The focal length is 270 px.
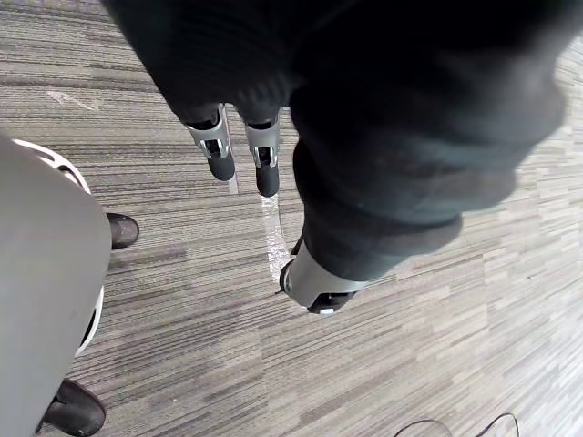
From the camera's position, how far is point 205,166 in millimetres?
587

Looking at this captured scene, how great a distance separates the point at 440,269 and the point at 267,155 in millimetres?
949

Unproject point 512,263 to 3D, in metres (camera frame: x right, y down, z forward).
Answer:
(0.889, 0.142, 1.163)

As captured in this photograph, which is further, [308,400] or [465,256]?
[465,256]

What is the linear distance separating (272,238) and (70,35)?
1.722 ft

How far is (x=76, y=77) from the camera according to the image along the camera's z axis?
1.563ft

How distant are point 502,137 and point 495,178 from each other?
1.4 cm

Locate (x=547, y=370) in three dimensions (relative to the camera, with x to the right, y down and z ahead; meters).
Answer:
(1.200, 0.685, 1.337)

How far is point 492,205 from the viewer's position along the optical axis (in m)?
0.075

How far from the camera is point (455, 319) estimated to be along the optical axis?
0.989 metres

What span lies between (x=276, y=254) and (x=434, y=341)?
2.181ft

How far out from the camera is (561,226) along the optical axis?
1386 mm

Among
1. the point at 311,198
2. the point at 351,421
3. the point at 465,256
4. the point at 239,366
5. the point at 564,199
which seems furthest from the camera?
the point at 564,199

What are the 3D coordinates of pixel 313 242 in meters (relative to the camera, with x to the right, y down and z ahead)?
(0.004, 0.004, 0.080)

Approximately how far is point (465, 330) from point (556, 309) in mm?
744

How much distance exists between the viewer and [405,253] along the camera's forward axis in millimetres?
82

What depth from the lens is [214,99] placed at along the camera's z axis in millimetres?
92

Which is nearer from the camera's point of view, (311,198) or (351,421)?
(311,198)

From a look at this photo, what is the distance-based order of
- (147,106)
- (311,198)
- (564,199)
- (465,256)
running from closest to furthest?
(311,198) → (147,106) → (465,256) → (564,199)

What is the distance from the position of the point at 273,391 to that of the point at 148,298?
368mm

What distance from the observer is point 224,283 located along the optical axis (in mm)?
611

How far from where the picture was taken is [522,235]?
3.929 ft

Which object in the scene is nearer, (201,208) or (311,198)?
(311,198)
